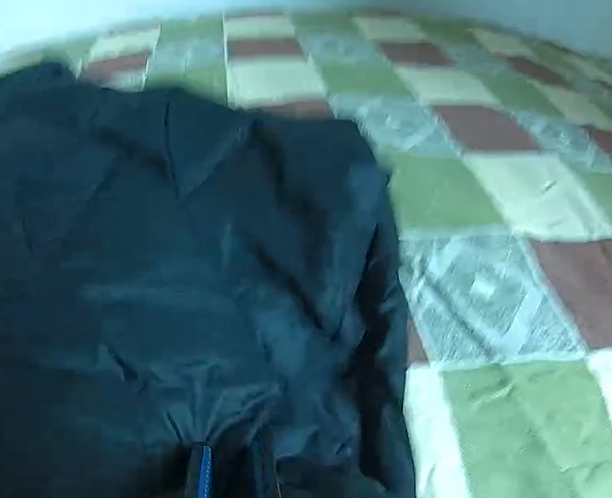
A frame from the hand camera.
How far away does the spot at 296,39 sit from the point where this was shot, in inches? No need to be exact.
24 in
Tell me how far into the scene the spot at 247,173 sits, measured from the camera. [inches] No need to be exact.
8 in
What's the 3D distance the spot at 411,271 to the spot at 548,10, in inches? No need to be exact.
33 in
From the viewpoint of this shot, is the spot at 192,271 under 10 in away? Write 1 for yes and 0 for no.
1
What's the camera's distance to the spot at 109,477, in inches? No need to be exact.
4 in
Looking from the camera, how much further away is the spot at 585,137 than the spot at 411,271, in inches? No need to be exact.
7 in
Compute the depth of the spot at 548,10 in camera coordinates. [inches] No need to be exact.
31 in
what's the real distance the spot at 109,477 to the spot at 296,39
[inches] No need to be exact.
25 in
